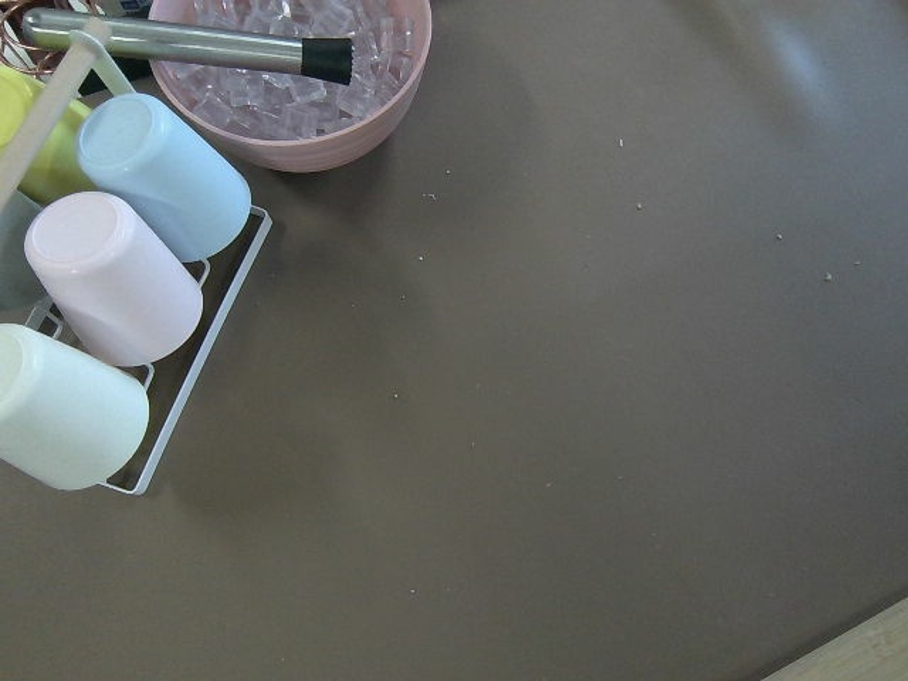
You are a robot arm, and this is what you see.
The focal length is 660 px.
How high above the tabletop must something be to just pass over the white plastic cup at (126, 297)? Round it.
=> 16 cm
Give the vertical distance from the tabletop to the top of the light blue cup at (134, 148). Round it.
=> 16 cm
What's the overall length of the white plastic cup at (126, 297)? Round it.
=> 10 cm
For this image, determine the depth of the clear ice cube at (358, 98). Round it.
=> 50 cm
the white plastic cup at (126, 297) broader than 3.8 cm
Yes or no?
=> yes
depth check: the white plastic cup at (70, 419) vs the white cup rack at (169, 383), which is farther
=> the white cup rack
